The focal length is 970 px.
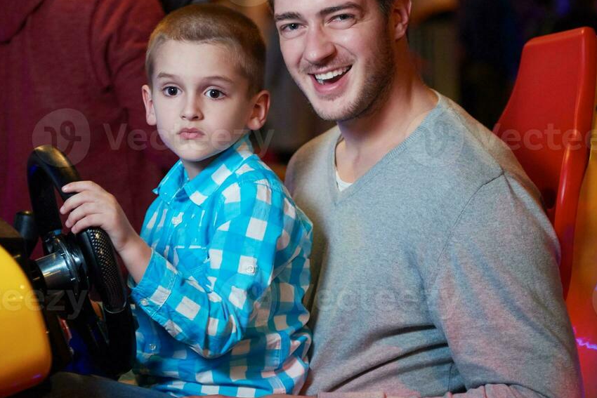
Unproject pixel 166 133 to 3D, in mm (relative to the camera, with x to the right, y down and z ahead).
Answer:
(-201, -100, 1480)

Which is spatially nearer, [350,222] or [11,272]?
[11,272]

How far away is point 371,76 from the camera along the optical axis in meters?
1.45

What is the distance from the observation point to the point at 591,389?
1.42 m

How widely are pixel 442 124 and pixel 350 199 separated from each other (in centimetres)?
18

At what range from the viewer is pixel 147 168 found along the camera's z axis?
2254mm

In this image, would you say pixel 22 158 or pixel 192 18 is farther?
pixel 22 158

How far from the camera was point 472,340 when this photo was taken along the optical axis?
1.26m

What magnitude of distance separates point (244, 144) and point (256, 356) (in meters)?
0.32

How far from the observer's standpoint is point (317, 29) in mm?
1432

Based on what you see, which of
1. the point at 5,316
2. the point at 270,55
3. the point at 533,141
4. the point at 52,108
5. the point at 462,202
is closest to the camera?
the point at 5,316

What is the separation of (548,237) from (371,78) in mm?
361

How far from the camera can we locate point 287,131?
7.93m

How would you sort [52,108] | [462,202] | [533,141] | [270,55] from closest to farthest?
1. [462,202]
2. [533,141]
3. [52,108]
4. [270,55]

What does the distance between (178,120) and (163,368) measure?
37 centimetres

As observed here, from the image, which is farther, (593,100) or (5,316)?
(593,100)

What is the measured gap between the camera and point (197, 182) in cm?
147

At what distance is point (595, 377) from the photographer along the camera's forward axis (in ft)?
4.69

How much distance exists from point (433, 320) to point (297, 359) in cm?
22

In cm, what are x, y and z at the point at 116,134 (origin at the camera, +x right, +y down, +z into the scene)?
(-42, -15, 222)

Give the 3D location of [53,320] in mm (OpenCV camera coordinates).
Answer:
(-302, 149, 1205)

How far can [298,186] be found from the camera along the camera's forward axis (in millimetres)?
1653

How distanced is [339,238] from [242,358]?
23 centimetres
